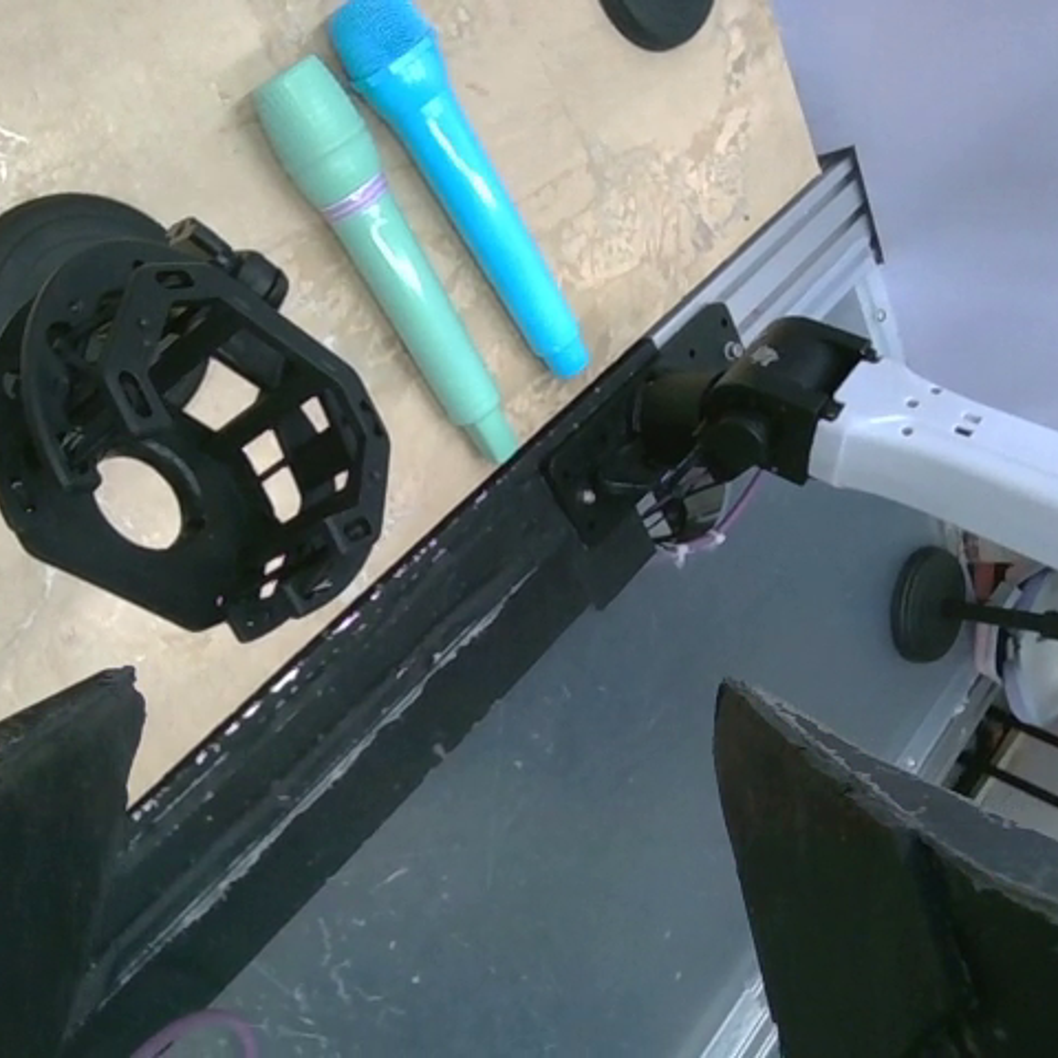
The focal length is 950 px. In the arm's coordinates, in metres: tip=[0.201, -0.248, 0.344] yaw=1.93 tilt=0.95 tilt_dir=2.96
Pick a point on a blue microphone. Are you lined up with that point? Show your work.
Blue microphone: at (428, 100)
Spot straight below the gripper: (162, 599)
Gap right in the image ≈ 0.189 m
Gap up in the image ≈ 0.222 m
Image right, in the arm's axes = (cos(yaw), sin(yaw)) = (cos(1.93), sin(1.93)) = (-0.352, 0.936)
Image up, in the arm's axes = (-sin(yaw), cos(yaw)) = (-0.936, -0.352)
Move = gap right × image right + gap up × image up = 0.189 × (-0.352, 0.936) + 0.222 × (-0.936, -0.352) = (-0.274, 0.099) m
New position = tip + move = (0.201, -0.248) + (-0.274, 0.099) = (-0.073, -0.149) m
Length of the move = √((-0.274)² + 0.099²) = 0.291 m
Lined up (within 0.02 m)? 0.291 ≥ 0.02, so no
